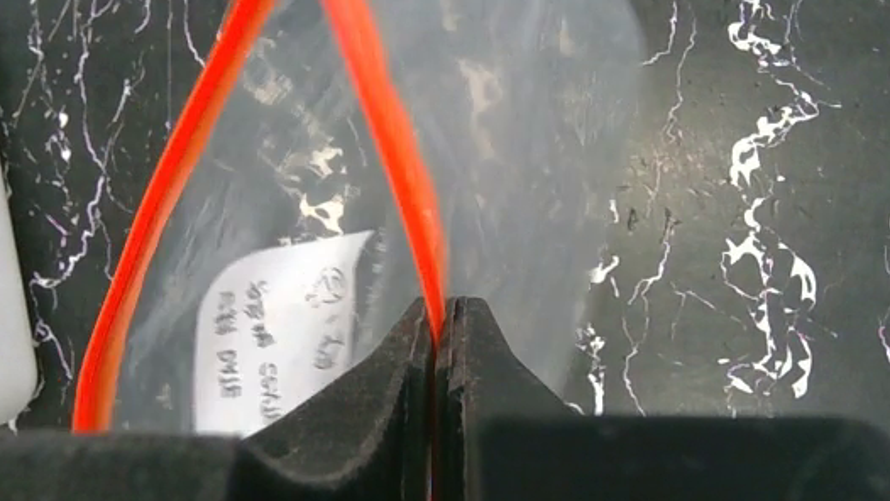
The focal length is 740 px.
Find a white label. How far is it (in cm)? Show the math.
Pixel: (288, 322)
Edges: (196, 323), (353, 337)
Size in pixels = sqrt((353 - 196)^2 + (337 - 323)^2) = 158 px
Real size: about 9.6 cm
Depth = focal length * real size / size in pixels = 740 * 9.6 / 158 = 45.0 cm
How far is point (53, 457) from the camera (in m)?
0.03
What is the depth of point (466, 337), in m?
0.11
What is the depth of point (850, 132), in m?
0.41
